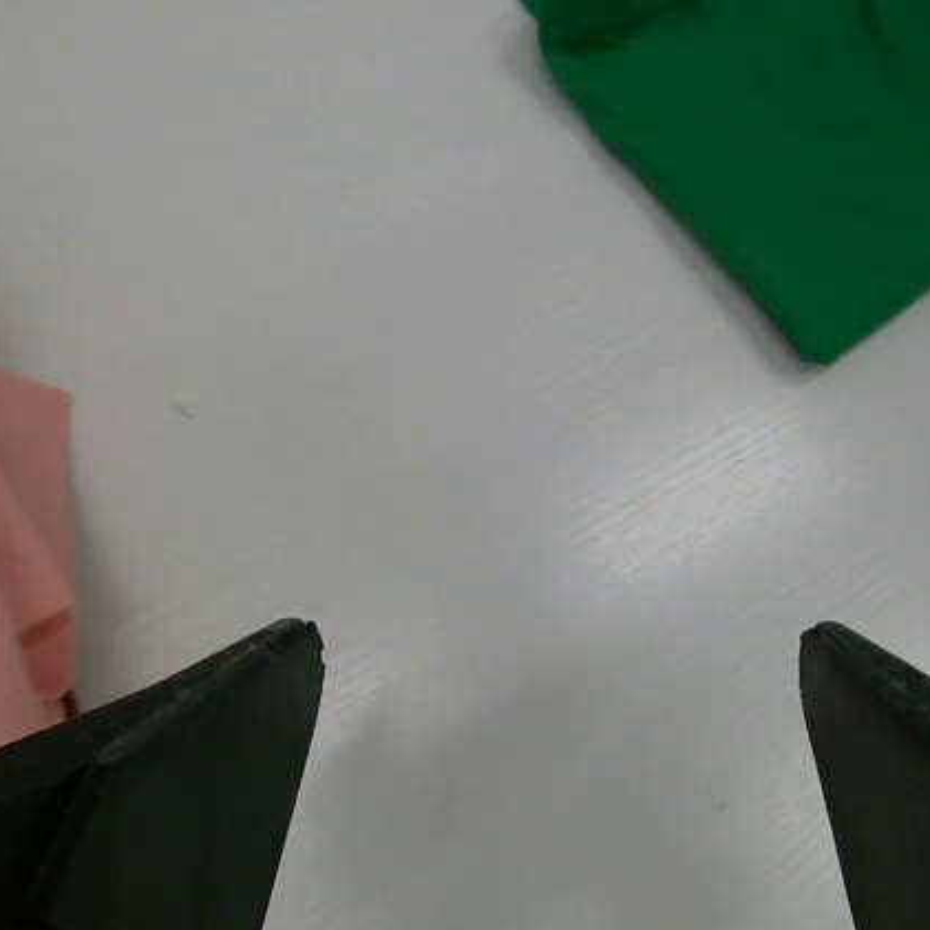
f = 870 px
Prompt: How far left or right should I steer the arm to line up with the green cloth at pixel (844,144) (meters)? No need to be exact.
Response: 0.11 meters to the right.

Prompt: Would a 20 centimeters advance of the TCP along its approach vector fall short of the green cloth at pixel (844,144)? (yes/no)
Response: Yes.

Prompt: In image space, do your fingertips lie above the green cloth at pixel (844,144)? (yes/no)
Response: No.

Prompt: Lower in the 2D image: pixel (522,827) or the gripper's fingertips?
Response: Pixel (522,827).

